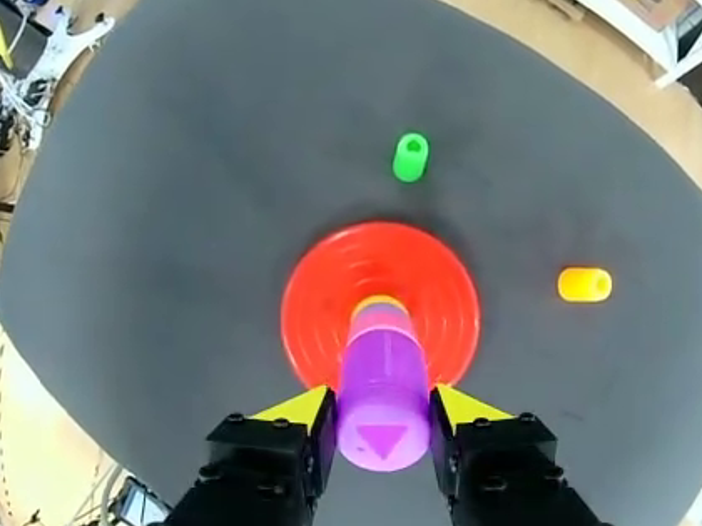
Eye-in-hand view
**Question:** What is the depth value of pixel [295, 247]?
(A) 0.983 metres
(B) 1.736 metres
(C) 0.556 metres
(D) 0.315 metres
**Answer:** D

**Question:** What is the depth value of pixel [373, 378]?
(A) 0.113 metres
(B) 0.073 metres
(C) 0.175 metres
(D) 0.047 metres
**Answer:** A

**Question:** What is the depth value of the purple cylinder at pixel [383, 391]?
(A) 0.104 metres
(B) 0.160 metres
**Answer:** A

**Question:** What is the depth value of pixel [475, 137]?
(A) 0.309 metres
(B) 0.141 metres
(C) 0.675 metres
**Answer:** A

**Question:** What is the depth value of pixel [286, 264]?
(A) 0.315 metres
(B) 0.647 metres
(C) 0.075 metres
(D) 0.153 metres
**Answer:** A

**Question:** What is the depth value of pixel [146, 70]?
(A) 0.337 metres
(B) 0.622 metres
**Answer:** A

